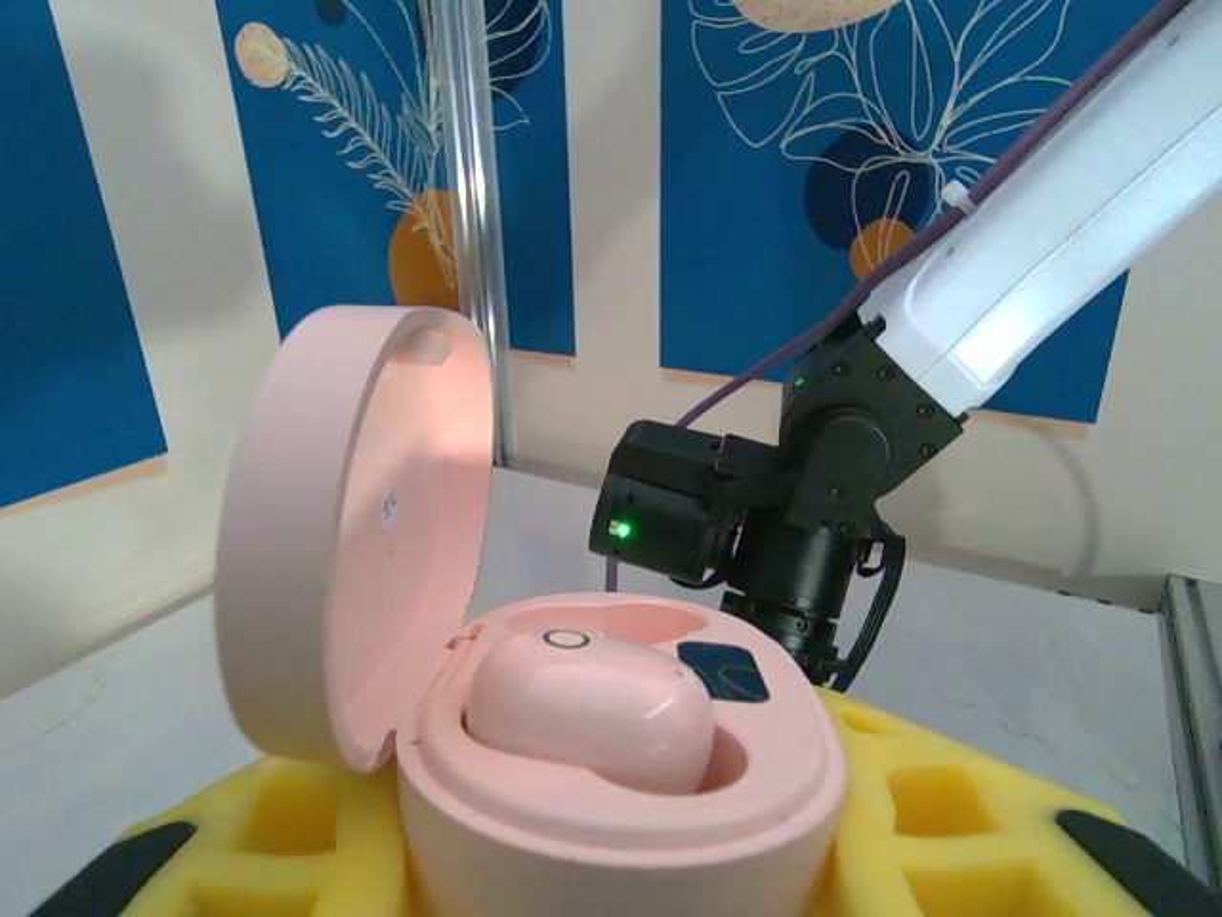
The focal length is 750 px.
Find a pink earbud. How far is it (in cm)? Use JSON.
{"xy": [608, 705], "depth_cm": 6.0}
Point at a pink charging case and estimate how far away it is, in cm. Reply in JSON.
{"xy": [340, 392], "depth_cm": 5.2}
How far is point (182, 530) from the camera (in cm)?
64.8
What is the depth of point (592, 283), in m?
0.849
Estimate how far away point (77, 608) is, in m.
0.584
